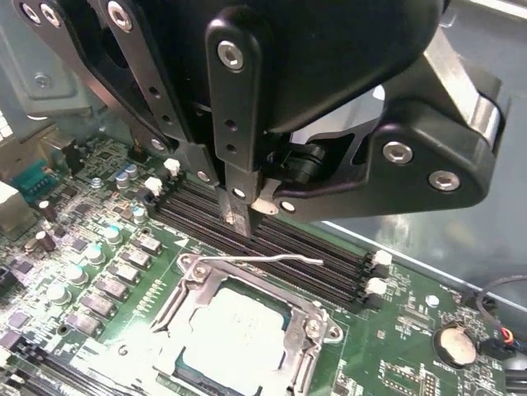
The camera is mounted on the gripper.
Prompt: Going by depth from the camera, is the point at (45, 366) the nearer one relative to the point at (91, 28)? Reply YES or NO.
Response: NO

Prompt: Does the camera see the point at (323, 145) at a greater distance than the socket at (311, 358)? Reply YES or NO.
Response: NO

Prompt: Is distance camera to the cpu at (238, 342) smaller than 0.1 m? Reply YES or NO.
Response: NO

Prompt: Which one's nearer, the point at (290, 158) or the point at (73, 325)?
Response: point at (290, 158)

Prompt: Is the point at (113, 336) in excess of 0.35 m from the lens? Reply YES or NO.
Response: NO

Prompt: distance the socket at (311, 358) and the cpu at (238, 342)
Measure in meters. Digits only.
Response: 0.038

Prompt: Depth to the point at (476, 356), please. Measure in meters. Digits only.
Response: 0.187

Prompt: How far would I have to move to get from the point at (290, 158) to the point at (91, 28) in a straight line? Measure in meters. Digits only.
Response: 0.070

